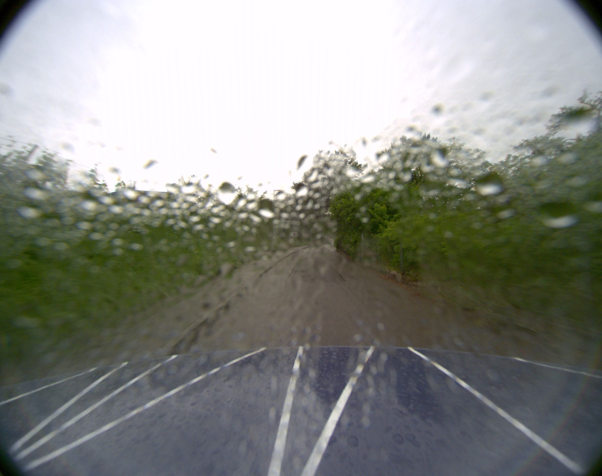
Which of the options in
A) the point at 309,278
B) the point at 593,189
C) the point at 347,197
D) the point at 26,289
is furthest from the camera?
the point at 347,197

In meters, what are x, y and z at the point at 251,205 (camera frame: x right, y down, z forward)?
(-6.61, -4.62, 27.72)

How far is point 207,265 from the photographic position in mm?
7425

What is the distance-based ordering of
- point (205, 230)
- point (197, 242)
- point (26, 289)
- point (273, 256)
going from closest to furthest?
point (26, 289), point (197, 242), point (205, 230), point (273, 256)

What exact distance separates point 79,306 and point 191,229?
7857mm

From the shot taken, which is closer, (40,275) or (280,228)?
(40,275)

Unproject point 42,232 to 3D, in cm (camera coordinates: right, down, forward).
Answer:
(-581, -18, 474)

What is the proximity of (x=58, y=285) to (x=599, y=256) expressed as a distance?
8521 mm

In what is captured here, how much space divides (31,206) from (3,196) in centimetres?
53

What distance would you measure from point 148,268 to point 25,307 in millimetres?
2779

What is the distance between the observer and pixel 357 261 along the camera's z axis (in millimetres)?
12246

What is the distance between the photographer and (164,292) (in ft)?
16.3

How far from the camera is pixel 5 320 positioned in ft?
7.93

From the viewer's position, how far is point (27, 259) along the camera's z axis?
3.99 metres

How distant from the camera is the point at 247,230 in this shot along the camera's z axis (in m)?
19.8

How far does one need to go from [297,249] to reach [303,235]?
14.5m

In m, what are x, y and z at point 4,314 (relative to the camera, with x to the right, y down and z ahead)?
(-3.61, 0.90, 2.56)

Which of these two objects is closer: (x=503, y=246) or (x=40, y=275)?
(x=503, y=246)

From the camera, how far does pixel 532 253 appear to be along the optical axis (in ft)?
12.2

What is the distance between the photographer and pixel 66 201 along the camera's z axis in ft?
19.3

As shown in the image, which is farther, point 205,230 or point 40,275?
point 205,230

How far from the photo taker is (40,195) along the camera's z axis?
18.3ft

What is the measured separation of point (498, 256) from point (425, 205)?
6.67 metres
